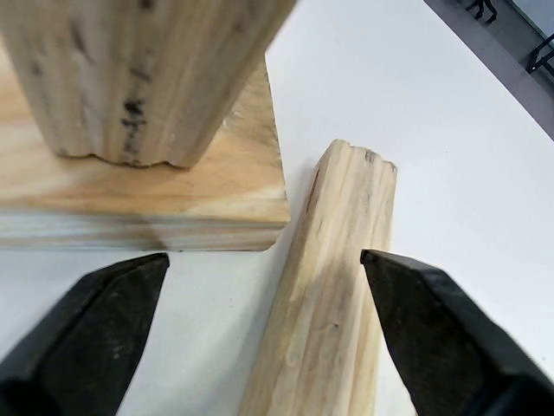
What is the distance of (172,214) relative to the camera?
8.0 cm

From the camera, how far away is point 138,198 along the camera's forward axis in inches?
3.06

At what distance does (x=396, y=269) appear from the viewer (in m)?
0.08

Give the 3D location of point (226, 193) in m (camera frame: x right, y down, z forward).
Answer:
(-0.015, -0.013, 0.087)

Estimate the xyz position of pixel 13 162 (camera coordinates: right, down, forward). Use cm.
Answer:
(-7.0, -1.9, 7.1)

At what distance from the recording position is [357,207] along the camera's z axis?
11.7cm

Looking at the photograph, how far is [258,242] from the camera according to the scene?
108 mm

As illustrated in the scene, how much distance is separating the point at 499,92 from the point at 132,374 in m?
0.35

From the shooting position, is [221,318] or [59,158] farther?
[221,318]

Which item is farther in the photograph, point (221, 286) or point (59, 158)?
point (221, 286)

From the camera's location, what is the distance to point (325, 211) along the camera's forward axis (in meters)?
0.11

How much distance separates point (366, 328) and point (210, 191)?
0.08 metres

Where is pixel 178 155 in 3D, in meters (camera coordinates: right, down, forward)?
(-0.028, -0.023, 0.078)

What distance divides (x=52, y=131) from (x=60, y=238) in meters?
0.04

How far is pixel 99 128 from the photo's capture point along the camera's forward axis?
0.07 meters

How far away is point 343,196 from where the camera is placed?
0.12 metres

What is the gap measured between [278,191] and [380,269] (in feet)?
0.14

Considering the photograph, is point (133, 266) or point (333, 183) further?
point (333, 183)

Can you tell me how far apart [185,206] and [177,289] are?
0.04 meters

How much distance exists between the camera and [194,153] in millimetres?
79

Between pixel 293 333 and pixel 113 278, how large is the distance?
2.25 inches
